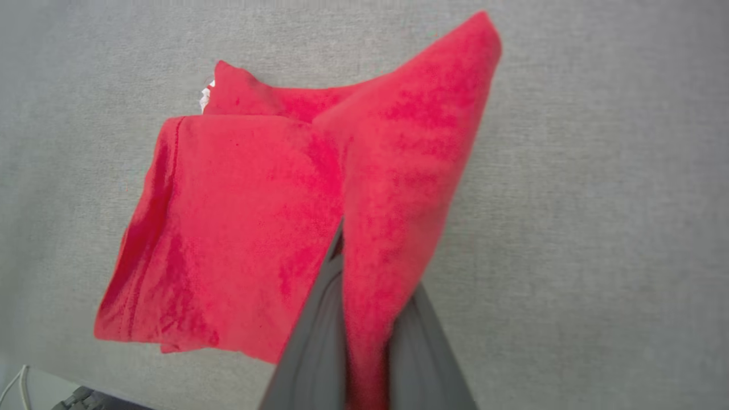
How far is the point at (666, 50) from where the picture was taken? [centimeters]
Around 17 centimeters
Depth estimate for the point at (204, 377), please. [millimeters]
Around 187 millimeters
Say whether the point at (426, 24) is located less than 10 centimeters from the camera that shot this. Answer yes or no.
No
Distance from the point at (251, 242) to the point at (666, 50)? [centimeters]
Around 30 centimeters
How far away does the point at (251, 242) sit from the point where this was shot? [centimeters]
Around 17 centimeters
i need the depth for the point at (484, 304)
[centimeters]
Around 16 centimeters
